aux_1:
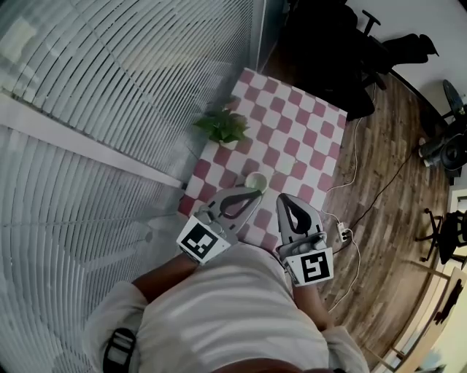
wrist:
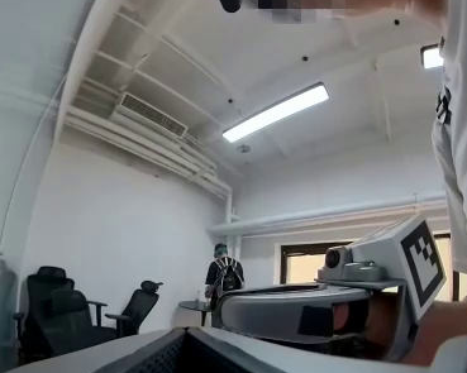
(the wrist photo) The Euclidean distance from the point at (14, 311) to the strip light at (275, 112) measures 3.09 m.
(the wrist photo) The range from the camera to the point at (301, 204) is 2.95 m.
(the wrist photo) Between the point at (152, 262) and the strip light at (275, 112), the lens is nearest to the strip light at (275, 112).
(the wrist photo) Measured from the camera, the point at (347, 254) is 0.16 m away.
